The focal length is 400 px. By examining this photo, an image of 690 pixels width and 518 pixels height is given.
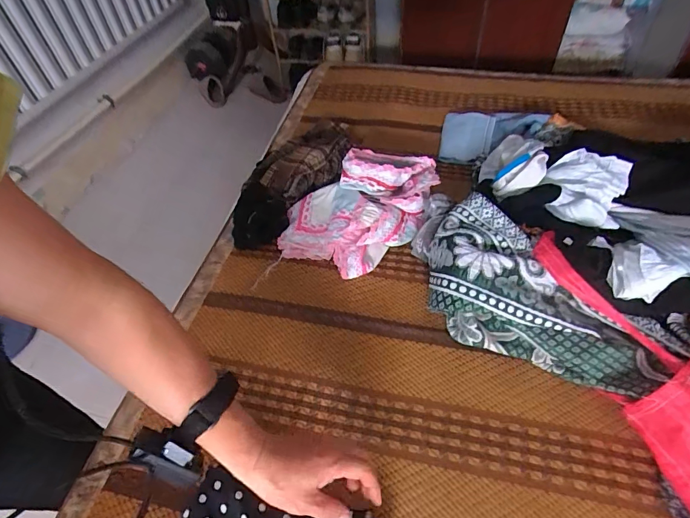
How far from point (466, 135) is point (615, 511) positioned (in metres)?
0.773

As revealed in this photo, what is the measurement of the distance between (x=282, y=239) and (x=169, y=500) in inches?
16.81

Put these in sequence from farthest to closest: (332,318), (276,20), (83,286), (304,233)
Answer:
(276,20) > (304,233) > (332,318) > (83,286)

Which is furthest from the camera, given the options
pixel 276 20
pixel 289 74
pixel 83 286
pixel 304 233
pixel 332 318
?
pixel 289 74

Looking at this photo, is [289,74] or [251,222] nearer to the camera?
[251,222]

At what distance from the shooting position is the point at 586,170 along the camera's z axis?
70.2 cm

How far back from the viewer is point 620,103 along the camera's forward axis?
3.486 ft

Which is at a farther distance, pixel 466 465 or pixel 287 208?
pixel 287 208

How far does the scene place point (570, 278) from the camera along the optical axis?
535mm

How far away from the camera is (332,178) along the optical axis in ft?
2.747

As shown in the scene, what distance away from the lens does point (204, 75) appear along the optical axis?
214.6 cm

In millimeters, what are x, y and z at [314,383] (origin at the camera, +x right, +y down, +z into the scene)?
(-44, 178, 574)

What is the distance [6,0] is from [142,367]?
1717mm

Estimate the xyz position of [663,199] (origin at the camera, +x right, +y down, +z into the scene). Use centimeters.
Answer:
(52.7, -9.9, 66.6)

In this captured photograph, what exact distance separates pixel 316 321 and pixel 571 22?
2.532 metres

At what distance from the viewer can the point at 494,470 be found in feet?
1.627

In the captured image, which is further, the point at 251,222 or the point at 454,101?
the point at 454,101

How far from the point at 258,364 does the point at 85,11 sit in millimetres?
1861

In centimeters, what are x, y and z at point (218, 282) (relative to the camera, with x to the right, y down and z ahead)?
(-22.3, 4.1, 70.8)

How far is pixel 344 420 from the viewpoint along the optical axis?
0.547m

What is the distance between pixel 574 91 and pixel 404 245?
0.806 metres

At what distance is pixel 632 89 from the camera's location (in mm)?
1132

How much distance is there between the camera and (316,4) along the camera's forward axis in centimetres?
169.7
